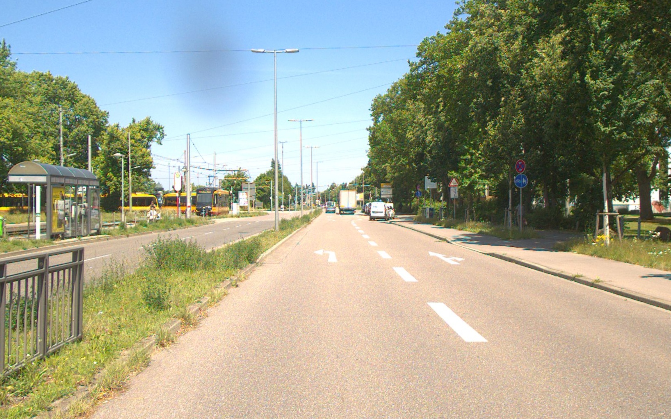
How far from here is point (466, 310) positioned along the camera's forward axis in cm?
975

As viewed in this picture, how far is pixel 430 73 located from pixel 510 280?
42.3 meters

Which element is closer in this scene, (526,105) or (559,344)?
(559,344)

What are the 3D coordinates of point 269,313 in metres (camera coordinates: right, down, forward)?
(-0.93, 1.39, 9.31)

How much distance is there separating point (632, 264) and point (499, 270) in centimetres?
345

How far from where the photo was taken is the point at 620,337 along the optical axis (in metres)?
7.91

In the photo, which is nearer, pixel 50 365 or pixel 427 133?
pixel 50 365

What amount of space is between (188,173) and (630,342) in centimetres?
5238

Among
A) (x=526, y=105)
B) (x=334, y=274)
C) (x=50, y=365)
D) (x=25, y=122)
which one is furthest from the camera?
(x=25, y=122)

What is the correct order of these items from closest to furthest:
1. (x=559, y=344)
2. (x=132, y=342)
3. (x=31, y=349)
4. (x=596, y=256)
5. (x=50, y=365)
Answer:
(x=50, y=365)
(x=31, y=349)
(x=132, y=342)
(x=559, y=344)
(x=596, y=256)

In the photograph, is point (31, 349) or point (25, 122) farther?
point (25, 122)

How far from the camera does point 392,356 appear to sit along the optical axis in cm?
675

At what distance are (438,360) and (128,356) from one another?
3.02 meters

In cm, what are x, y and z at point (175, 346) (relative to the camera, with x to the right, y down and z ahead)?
(-171, 139, 708)

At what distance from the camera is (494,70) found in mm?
40096

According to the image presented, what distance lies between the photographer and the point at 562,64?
31204 mm

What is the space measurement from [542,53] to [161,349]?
3165cm

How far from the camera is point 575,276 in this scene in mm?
14235

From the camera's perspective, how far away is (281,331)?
805cm

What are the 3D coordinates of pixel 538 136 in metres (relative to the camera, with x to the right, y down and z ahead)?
(12.32, -4.24, 40.16)

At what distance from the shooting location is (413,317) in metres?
9.11

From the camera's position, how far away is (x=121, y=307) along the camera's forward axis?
28.9 feet

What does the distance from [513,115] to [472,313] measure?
2853 centimetres
